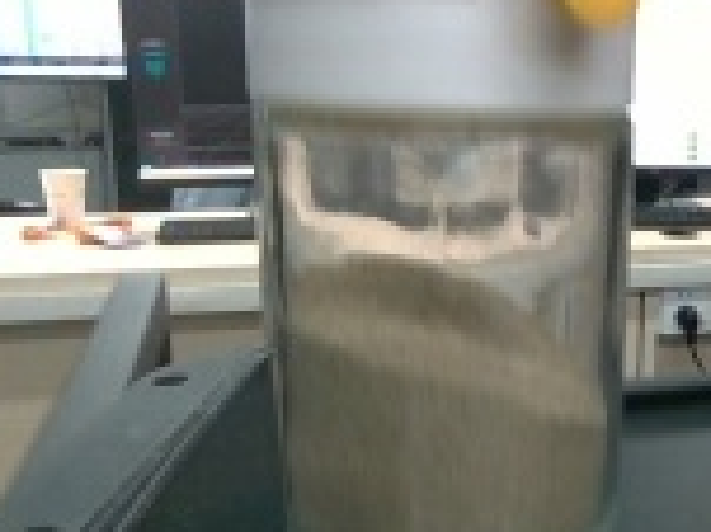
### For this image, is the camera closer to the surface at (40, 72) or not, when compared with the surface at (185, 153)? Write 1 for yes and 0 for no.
0

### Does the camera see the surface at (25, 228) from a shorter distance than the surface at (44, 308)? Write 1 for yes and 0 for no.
0

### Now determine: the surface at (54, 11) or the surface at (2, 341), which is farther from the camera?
The surface at (54, 11) sits farther back.

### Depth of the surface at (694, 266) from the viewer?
1.40 metres from the camera.

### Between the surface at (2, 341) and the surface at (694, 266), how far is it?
Estimated: 0.91 metres.

